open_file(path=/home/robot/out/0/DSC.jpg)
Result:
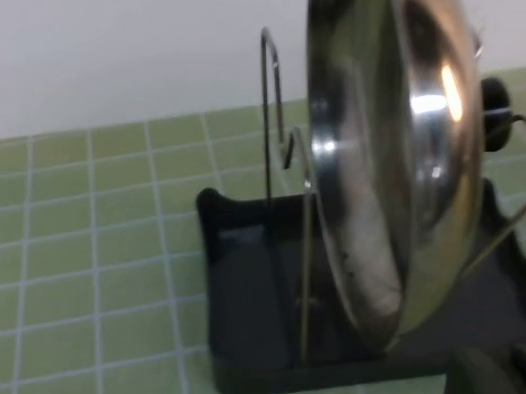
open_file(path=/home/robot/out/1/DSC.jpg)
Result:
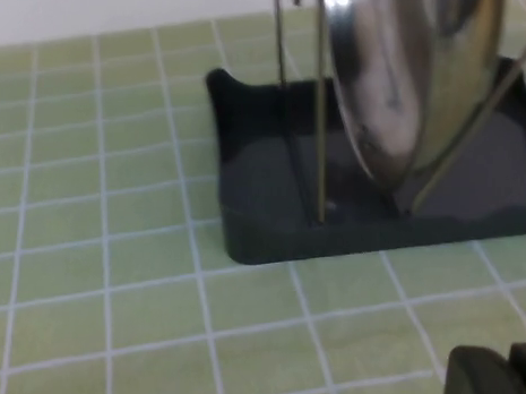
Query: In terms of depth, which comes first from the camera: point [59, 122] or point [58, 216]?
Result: point [58, 216]
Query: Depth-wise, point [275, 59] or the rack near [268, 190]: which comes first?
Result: rack near [268, 190]
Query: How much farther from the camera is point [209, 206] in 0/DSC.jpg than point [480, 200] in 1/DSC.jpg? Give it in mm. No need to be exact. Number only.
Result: 86
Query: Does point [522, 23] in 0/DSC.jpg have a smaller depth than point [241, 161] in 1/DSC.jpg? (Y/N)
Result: N
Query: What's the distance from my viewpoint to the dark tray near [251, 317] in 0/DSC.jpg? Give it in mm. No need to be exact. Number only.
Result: 447
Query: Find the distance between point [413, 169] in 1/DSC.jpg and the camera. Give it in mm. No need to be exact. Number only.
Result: 323
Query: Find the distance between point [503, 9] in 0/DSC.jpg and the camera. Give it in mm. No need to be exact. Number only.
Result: 608
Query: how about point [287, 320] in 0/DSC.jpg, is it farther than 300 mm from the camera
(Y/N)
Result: Y
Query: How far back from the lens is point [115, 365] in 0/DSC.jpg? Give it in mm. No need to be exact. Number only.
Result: 418
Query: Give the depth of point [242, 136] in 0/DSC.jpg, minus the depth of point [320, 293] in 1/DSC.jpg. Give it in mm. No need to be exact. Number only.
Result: 247
